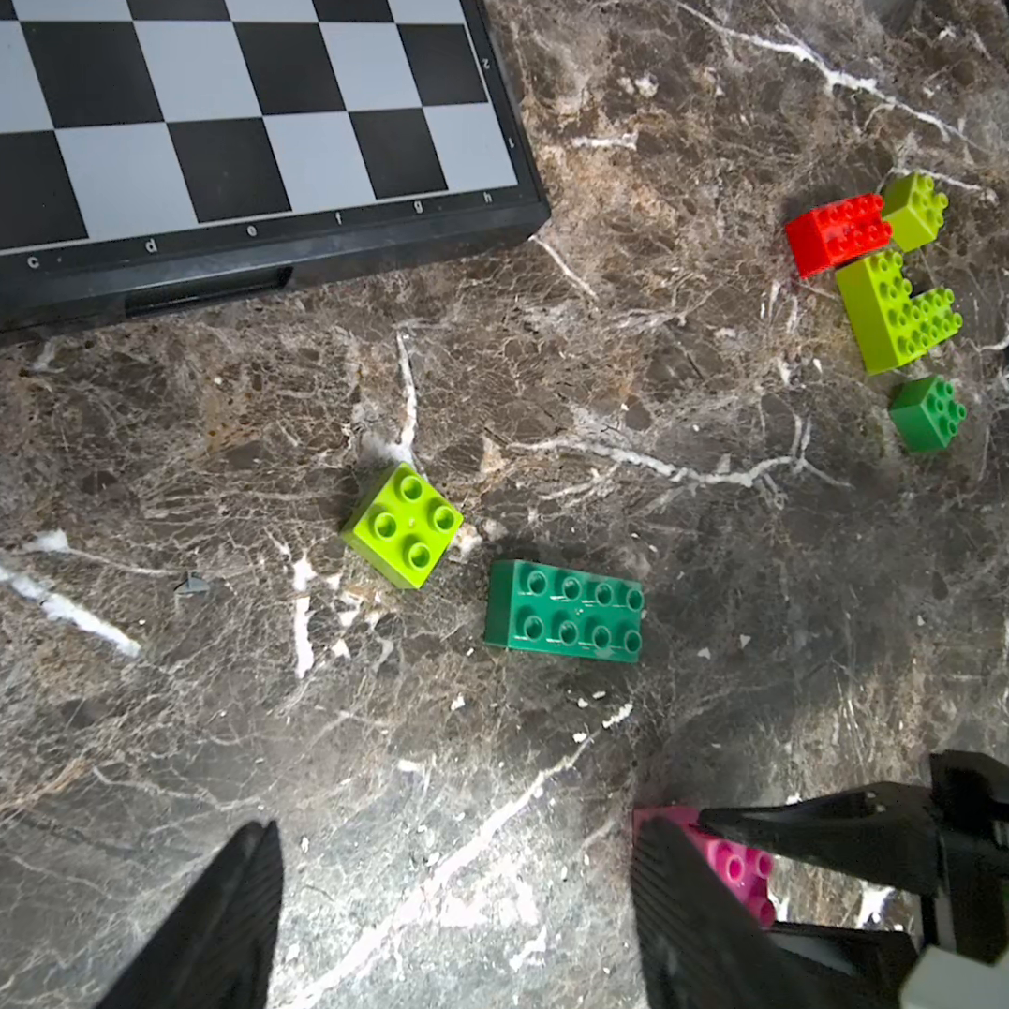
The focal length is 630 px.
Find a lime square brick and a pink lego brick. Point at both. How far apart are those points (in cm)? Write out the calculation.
Lime square brick: pixel (402, 526), depth ≈ 22.6 cm
Pink lego brick: pixel (739, 863), depth ≈ 24.1 cm
Gap in the image plane ≈ 17.6 cm
Depth gap = 24.1 − 22.6 = 1.5 cm
Straight-line distance = √(gap in the image plane² + depth gap²) = √(17.6² + 1.5²) = 17.7 cm
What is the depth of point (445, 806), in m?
0.239
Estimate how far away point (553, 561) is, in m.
0.275
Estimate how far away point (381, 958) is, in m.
0.222
